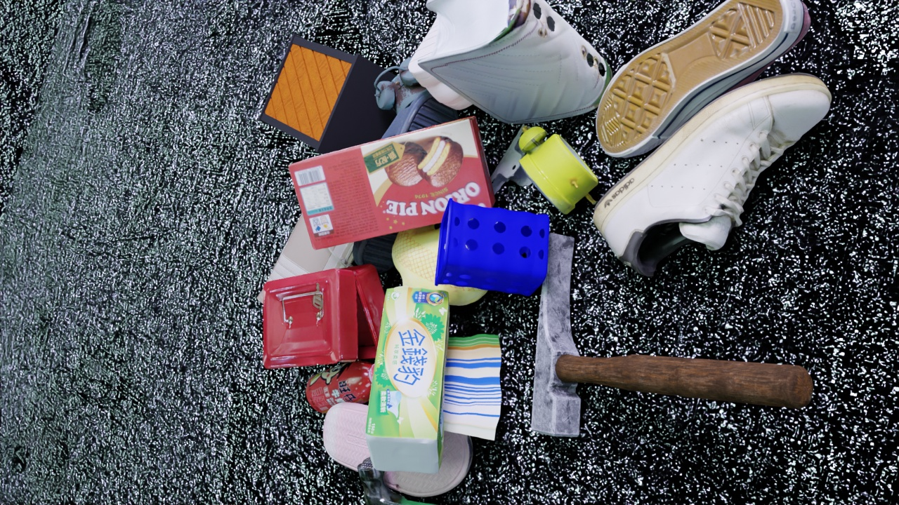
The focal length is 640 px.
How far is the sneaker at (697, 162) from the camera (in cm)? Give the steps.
Edge pixels: (618, 257), (822, 81)
Real span across the view ≈ 25.4 cm
Apparent span = √((822 − 618)² + (257 − 81)²) = 269 px
Distance = focal length × real span ÷ apparent span = 640 × 25.4 ÷ 269 = 60.4 cm
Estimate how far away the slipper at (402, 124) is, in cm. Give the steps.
Edge pixels: (430, 94), (357, 264)
Real span across the view ≈ 25.6 cm
Apparent span = √((430 − 357)² + (264 − 94)²) = 185 px
Distance = focal length × real span ÷ apparent span = 640 × 25.6 ÷ 185 = 88.6 cm
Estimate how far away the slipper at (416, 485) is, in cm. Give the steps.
Edge pixels: (322, 429), (466, 474)
Real span across the view ≈ 19.2 cm
Apparent span = √((466 − 322)² + (474 − 429)²) = 151 px
Distance = focal length × real span ÷ apparent span = 640 × 19.2 ÷ 151 = 81.4 cm
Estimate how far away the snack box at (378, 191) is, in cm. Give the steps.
Edge pixels: (300, 209), (485, 162)
Real span across the view ≈ 23.6 cm
Apparent span = √((485 − 300)² + (209 − 162)²) = 191 px
Distance = focal length × real span ÷ apparent span = 640 × 23.6 ÷ 191 = 79.1 cm
